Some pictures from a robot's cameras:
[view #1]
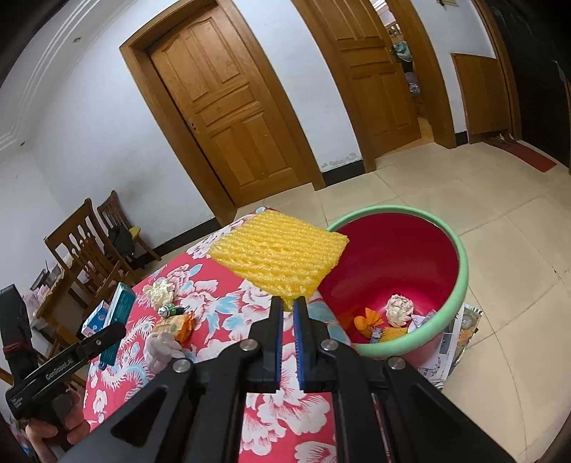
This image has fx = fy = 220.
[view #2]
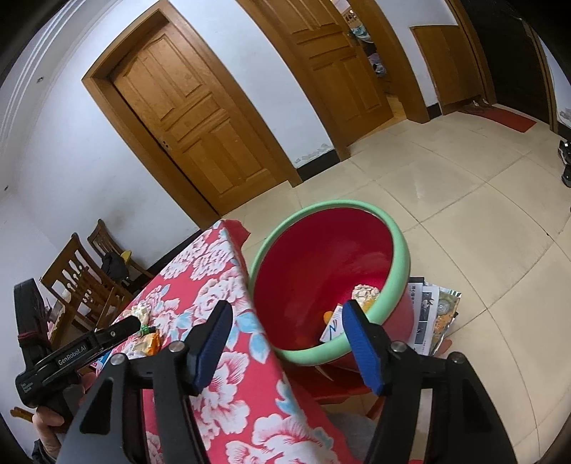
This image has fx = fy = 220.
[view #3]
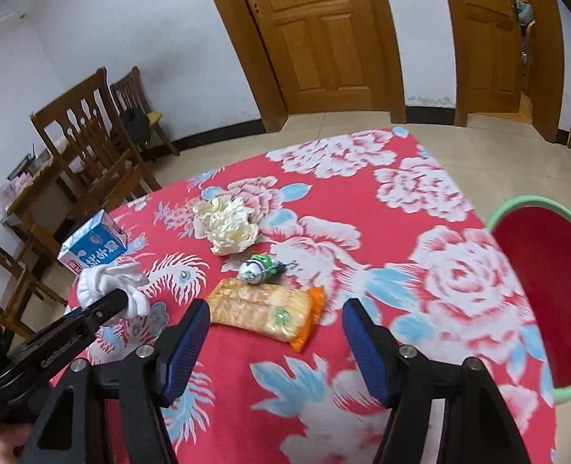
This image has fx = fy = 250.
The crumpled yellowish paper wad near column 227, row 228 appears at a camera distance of 0.7 ft.
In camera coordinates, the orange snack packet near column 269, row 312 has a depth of 0.6 ft.
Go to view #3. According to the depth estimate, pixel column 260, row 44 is 4.6 ft from the camera.
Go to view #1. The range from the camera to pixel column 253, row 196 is 6.7 ft.
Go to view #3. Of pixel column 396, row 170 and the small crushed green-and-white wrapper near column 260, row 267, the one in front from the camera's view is the small crushed green-and-white wrapper near column 260, row 267.
